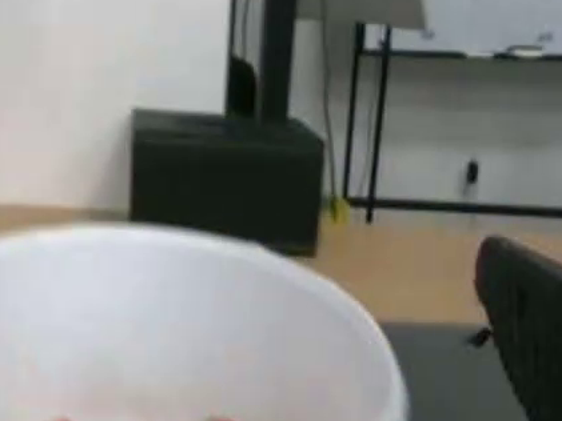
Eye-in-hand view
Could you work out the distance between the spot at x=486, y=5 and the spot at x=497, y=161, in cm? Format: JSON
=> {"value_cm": 57.4}
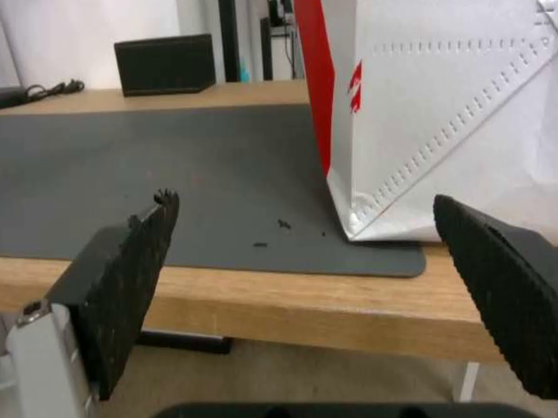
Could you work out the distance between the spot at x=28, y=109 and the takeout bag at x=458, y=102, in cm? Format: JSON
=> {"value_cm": 86.4}
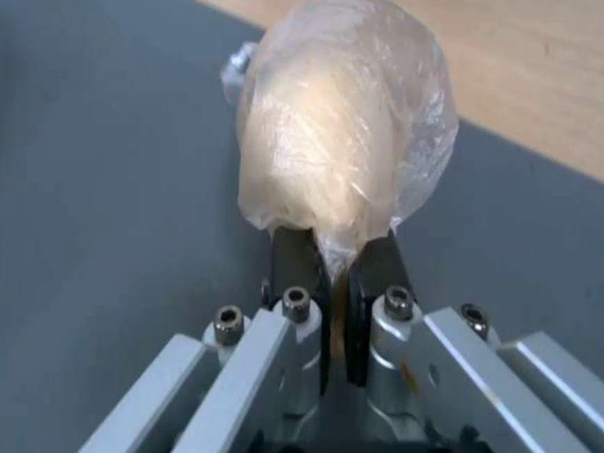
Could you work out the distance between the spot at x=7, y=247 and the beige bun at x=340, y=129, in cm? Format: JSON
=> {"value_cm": 13.9}
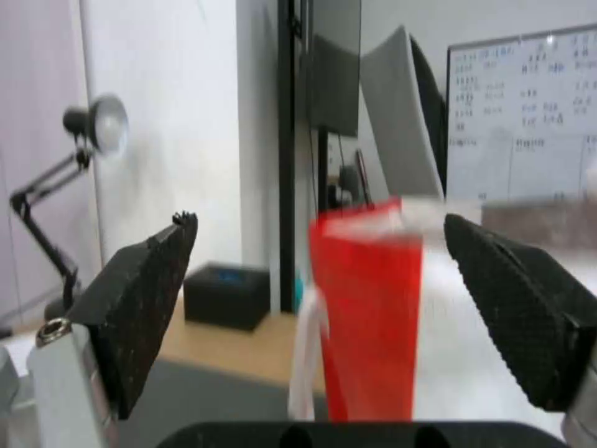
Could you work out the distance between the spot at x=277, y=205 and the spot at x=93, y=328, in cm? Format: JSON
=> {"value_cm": 99.5}
